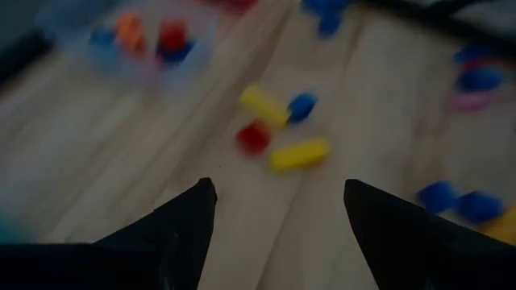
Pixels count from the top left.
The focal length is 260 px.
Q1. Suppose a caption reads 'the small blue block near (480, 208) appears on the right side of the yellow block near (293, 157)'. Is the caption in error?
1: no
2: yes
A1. 1

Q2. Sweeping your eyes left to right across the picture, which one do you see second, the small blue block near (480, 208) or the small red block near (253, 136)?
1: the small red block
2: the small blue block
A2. 2

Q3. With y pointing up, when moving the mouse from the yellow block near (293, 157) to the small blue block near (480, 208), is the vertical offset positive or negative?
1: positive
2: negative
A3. 2

